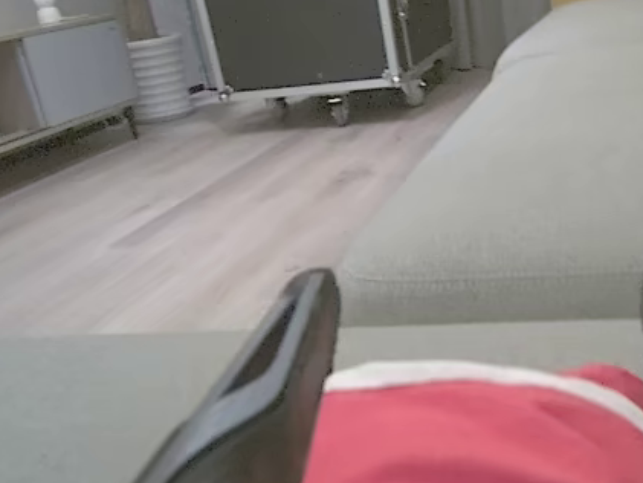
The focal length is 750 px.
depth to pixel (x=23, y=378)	0.52 m
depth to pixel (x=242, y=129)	3.12 m
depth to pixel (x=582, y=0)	2.50 m
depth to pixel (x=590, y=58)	1.32 m
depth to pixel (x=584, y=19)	2.01 m
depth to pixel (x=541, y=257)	0.62 m
